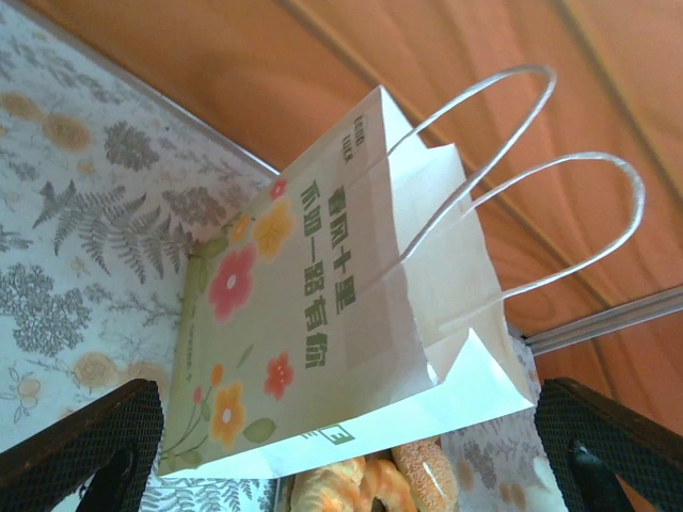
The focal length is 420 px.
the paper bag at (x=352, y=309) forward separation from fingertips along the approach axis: 116 mm.
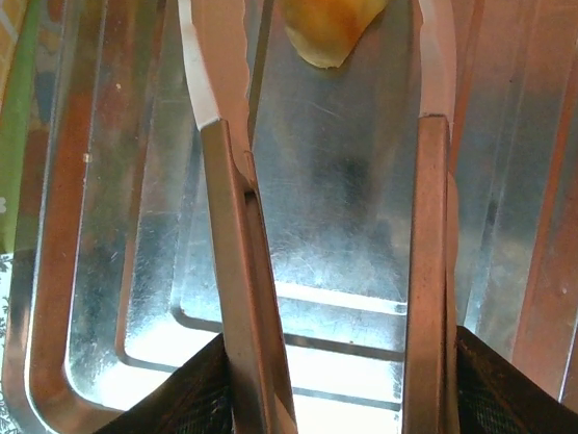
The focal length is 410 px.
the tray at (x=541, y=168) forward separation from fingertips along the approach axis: 89 mm.
